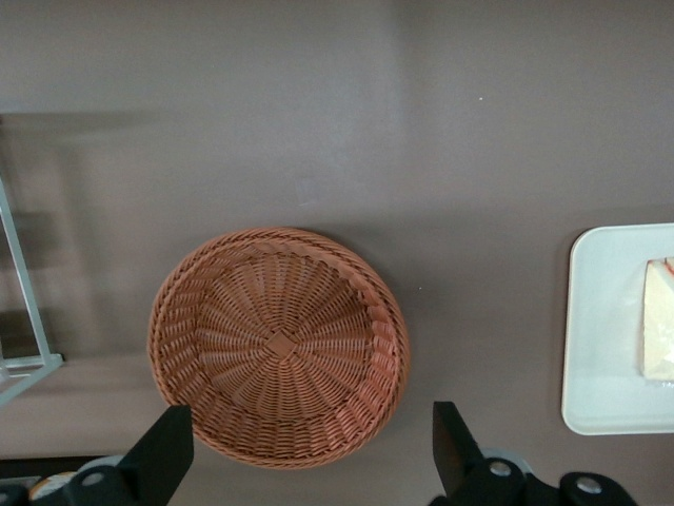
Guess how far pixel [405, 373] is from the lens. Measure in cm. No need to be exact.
46 centimetres

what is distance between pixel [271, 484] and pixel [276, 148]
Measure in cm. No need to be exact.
45 centimetres

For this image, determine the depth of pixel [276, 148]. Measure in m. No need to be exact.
0.47 metres

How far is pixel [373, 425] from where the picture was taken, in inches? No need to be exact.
19 inches

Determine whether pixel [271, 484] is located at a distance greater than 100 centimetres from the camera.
no

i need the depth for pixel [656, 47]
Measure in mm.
431 millimetres

